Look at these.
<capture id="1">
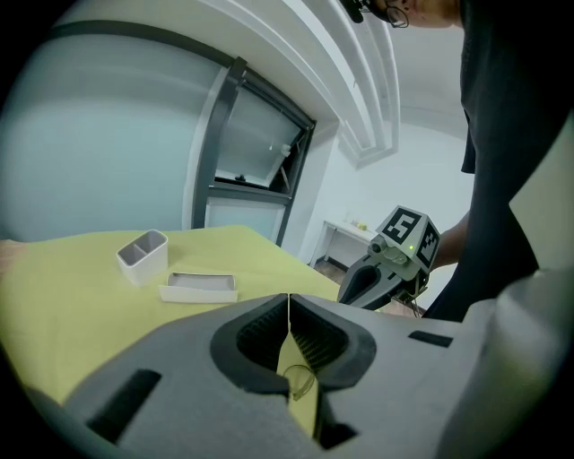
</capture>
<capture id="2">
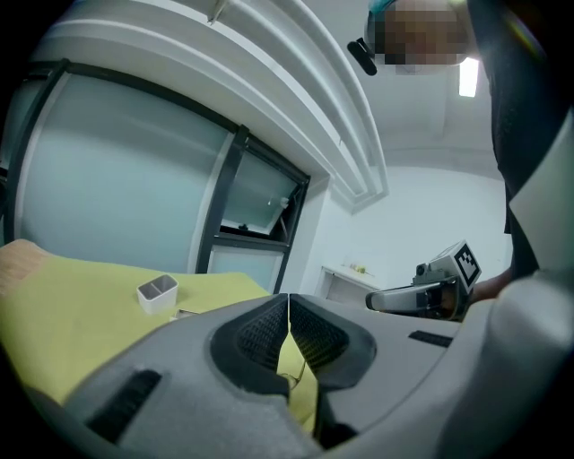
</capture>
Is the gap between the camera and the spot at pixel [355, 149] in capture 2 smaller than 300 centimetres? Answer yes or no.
Yes.

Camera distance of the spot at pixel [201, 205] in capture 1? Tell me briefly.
About 76.0 centimetres from the camera.

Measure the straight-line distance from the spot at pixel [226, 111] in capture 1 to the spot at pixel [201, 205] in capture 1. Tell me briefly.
approx 59.6 centimetres

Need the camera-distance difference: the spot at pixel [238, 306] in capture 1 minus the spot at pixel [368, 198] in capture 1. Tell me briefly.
Looks like -169.8 centimetres.

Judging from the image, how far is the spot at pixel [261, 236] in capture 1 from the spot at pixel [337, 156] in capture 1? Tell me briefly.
Estimated: 114.2 centimetres.

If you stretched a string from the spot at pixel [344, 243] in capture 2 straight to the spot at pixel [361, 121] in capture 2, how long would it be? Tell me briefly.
It's about 165.7 centimetres.

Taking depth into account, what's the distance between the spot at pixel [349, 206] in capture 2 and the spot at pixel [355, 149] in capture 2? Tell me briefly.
Around 102.4 centimetres, point to point.

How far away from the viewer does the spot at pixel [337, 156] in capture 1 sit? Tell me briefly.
Its depth is about 124.1 centimetres.

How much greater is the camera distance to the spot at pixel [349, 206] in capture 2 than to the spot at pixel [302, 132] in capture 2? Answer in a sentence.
The spot at pixel [349, 206] in capture 2 sits 92.0 centimetres further back.

